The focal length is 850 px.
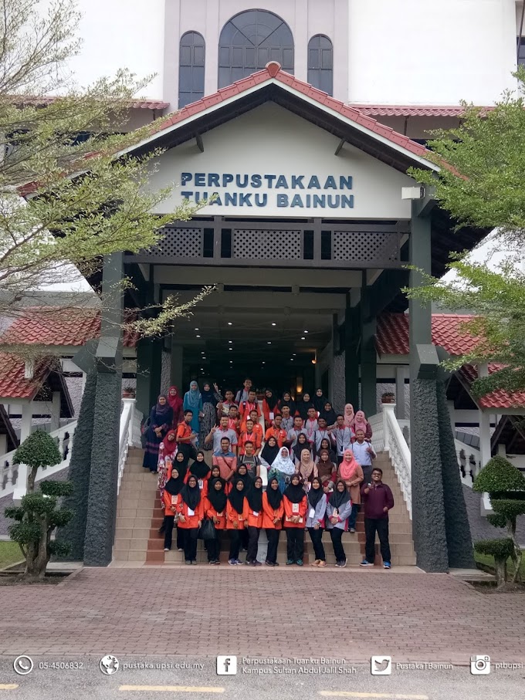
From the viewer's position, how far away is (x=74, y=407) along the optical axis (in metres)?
22.5

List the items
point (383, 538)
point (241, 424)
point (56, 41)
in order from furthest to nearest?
1. point (241, 424)
2. point (383, 538)
3. point (56, 41)

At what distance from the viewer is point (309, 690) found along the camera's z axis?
6195 mm

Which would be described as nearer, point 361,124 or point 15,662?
point 15,662

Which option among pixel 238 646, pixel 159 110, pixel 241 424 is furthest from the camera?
pixel 159 110

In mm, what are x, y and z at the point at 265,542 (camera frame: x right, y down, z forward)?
(40, 2872, 12672)

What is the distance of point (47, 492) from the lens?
37.1 feet

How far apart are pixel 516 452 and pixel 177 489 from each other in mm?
8522

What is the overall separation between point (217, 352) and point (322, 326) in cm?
528

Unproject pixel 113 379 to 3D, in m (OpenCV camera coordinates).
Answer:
(-2.25, 0.44, 12.86)

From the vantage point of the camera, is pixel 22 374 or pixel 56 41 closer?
pixel 56 41

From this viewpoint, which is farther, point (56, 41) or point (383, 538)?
point (383, 538)

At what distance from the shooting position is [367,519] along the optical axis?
12.6m

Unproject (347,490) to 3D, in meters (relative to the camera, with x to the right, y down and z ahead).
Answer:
(1.25, 2.08, 12.56)

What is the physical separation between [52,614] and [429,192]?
26.5ft

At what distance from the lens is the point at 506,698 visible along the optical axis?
6.09 metres

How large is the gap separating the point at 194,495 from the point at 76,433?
2.18m

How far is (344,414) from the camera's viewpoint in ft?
51.3

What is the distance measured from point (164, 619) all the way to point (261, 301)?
12.2 metres

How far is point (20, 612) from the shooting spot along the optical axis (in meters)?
8.78

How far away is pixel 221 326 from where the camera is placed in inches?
881

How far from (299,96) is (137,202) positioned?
4884 mm

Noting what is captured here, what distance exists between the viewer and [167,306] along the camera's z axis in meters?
10.3
